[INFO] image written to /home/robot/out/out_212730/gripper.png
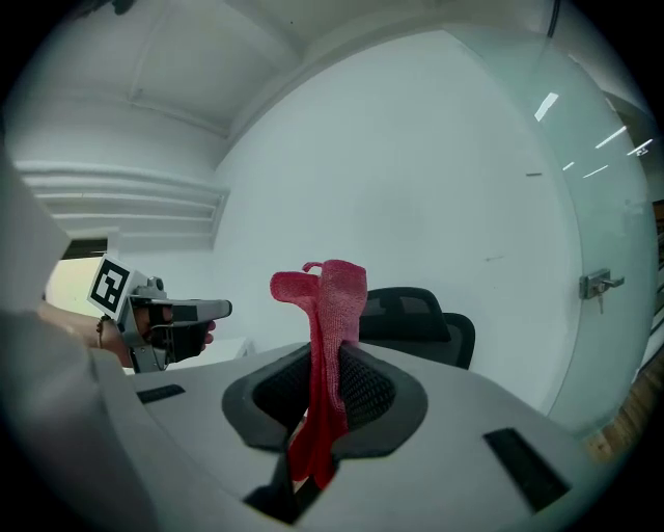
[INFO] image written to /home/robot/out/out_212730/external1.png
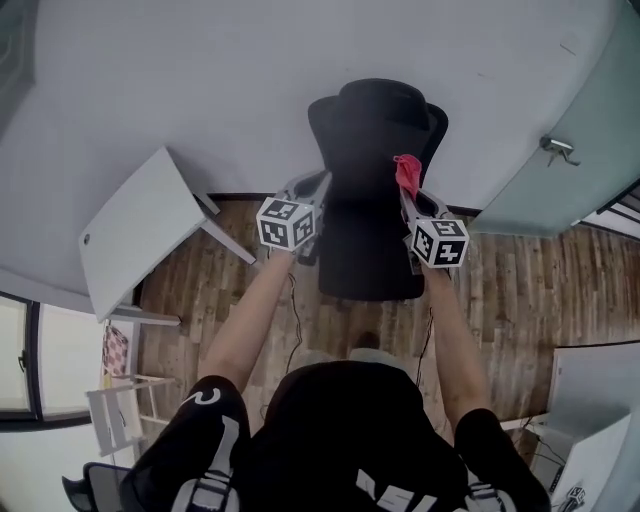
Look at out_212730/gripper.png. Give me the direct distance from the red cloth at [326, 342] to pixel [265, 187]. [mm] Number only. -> 1106
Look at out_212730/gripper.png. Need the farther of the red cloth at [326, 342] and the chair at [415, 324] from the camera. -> chair
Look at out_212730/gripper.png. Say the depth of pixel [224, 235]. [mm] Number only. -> 1291
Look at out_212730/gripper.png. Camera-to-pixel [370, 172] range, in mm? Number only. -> 609
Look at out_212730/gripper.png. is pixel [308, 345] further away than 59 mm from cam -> Yes
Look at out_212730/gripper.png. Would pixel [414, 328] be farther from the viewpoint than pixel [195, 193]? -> No
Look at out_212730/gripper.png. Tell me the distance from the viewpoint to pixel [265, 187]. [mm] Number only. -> 944
